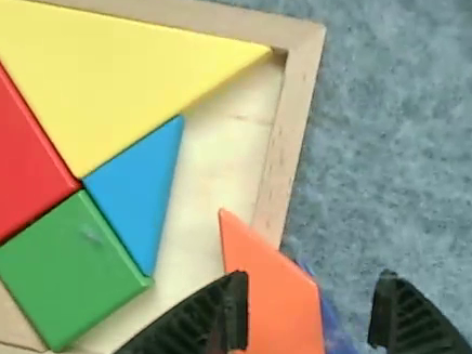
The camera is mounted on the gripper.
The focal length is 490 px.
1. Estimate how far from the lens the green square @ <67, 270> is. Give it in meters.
It's roughly 0.144 meters from the lens.
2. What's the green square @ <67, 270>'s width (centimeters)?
The green square @ <67, 270>: about 3.5 centimeters.
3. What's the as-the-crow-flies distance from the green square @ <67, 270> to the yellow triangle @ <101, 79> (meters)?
Around 0.057 meters, point to point.
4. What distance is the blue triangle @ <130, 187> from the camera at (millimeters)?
Around 144 millimeters.
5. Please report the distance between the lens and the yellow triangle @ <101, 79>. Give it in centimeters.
Roughly 14.4 centimeters.
